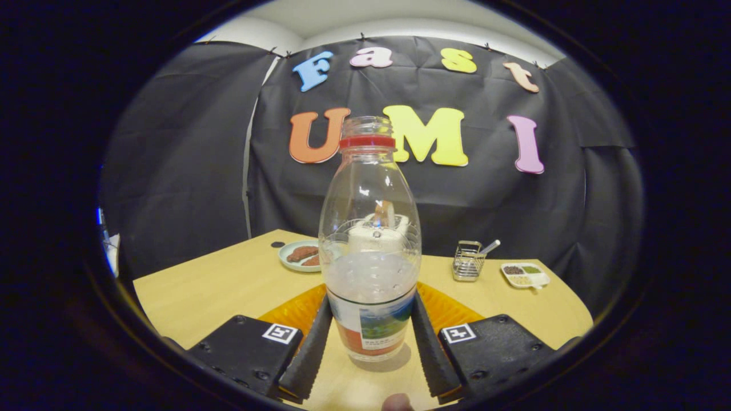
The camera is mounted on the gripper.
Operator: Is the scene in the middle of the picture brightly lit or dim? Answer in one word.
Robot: Bright
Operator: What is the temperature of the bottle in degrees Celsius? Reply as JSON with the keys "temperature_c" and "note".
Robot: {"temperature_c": null, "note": "The photo can't show how warm or cold the bottle is."}
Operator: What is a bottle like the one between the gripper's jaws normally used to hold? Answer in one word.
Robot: Drinks
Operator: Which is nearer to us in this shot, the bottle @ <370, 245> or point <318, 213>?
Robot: the bottle @ <370, 245>
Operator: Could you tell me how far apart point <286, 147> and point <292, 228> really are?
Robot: approx. 47.8 centimetres
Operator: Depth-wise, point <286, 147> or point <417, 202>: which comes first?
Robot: point <417, 202>
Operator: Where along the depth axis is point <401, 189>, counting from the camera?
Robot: approx. 9.8 centimetres
